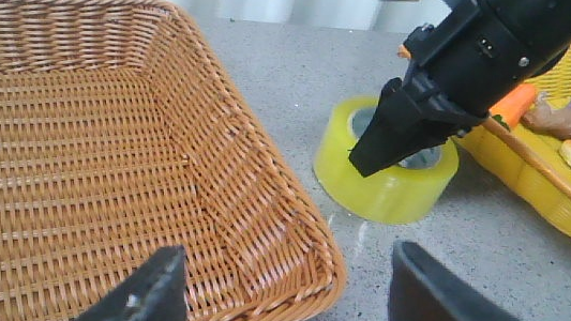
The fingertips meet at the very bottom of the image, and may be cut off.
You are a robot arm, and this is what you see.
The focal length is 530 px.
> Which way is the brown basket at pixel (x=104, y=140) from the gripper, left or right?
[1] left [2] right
[1]
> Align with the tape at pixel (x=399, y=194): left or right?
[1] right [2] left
[1]
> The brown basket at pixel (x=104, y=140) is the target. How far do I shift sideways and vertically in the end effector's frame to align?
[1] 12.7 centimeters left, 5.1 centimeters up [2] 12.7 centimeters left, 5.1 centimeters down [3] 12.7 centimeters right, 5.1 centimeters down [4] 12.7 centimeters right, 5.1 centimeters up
[2]
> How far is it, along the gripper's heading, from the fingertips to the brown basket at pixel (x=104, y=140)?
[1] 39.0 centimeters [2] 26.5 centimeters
[2]
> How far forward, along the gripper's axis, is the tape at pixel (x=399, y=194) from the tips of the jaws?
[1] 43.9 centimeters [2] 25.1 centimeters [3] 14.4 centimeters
[2]
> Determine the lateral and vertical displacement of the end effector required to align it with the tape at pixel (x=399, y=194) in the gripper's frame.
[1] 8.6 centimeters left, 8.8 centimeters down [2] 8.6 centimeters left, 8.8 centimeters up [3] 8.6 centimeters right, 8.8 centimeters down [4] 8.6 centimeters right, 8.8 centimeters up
[3]
